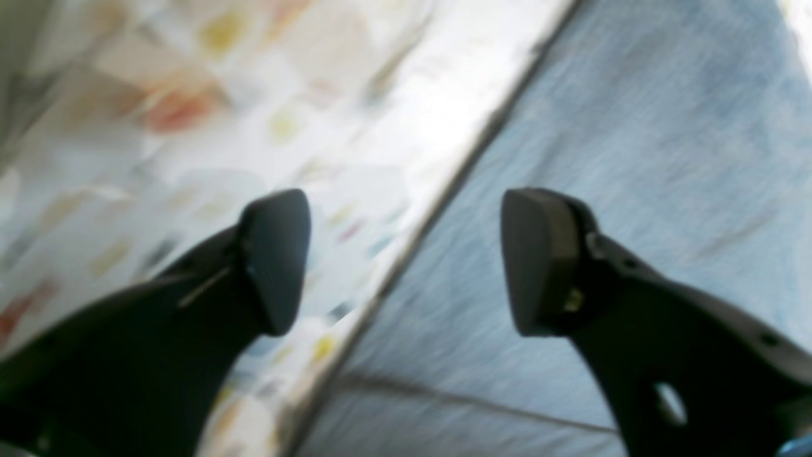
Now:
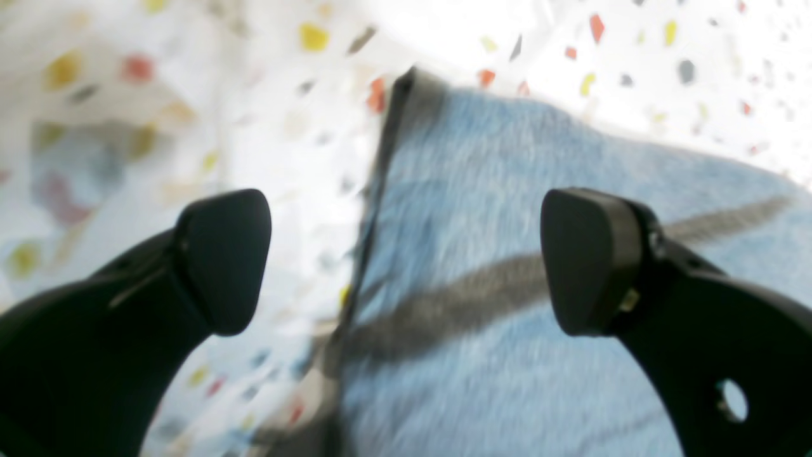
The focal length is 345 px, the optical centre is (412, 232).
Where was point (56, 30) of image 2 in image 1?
out of view
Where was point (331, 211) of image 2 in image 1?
[493, 82]
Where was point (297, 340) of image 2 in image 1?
[430, 209]
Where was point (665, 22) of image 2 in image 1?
out of view
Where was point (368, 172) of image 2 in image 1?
[533, 52]
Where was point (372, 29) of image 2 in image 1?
out of view
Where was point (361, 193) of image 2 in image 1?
[523, 71]
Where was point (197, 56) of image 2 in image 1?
out of view
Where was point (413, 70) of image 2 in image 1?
out of view
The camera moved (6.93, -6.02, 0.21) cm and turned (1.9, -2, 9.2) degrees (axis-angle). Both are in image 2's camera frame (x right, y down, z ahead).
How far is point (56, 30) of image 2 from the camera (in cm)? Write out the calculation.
In image 1: out of view, so can't triangulate
Depth by eye ≈ 12.2 cm
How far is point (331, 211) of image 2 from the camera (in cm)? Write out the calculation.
In image 1: (493, 82)
Lens distortion: small
With the camera's turn undone = (493, 82) rotated by (-1.9, 2, -9.2) degrees = (480, 82)
Parallax in x = 480 - 331 = 149 px
Pixels from centre = 480 - 412 = 68 px
Depth = (focal length × move right - pixels from centre × move ahead) / parallax = (345 × 6.93 - 68 × 0.21) / 149 = (2390.85 - 14.28) / 149 = 2376.57 / 149 = 16.0 cm
